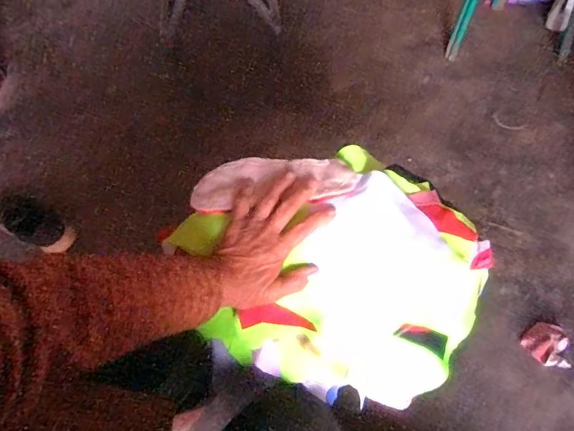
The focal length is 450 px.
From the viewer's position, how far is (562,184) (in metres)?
1.09

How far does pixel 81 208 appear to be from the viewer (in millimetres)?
1427

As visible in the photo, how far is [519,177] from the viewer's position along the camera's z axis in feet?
3.72

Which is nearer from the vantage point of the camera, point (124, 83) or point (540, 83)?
point (540, 83)

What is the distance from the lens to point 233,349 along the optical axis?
0.52 metres

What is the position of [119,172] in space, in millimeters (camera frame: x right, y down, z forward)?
(-552, -141, 1496)

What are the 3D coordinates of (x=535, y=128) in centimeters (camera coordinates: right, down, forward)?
(66.9, -23.4, 122.1)

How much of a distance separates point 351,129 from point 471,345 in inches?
26.75

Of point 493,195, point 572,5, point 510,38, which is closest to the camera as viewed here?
point 493,195

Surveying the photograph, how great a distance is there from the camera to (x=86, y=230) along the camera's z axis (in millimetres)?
1428

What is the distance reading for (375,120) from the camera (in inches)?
52.21

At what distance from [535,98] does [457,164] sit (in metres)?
0.33

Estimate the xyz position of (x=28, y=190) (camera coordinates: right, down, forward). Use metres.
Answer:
(-0.742, -0.072, 1.305)

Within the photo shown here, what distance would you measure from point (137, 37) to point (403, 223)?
4.291 feet

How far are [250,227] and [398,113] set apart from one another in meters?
0.95

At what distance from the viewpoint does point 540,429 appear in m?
0.83

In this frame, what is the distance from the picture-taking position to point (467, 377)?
0.93 meters

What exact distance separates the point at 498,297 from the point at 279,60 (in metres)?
0.99

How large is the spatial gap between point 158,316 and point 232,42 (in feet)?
4.24

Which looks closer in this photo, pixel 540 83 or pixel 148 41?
pixel 540 83

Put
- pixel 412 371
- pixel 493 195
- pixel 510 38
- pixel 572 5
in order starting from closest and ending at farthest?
1. pixel 412 371
2. pixel 493 195
3. pixel 572 5
4. pixel 510 38

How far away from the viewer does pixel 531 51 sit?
4.551 ft

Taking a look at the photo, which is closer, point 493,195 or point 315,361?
point 315,361
